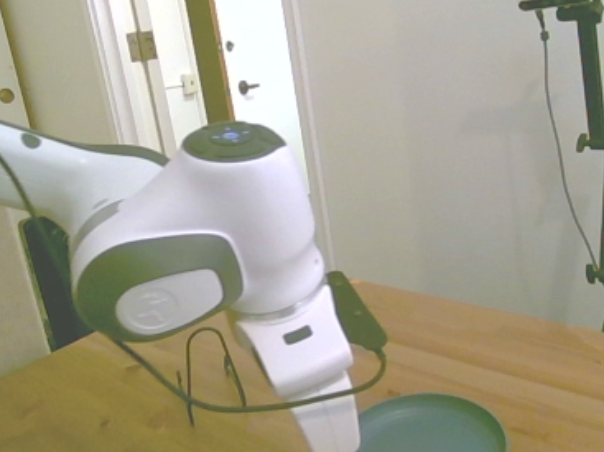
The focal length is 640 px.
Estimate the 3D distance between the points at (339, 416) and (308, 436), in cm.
2.7
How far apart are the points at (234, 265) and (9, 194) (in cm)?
18.7
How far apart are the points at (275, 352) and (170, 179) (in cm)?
14.9
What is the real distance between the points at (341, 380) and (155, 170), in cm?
22.0
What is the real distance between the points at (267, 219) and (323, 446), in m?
0.182
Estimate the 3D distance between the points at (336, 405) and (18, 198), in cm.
28.7
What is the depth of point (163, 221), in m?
0.430
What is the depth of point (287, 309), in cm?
48.7
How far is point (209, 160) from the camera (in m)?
0.429
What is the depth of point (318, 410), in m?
0.475
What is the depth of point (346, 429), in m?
0.488
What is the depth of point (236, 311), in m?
0.498
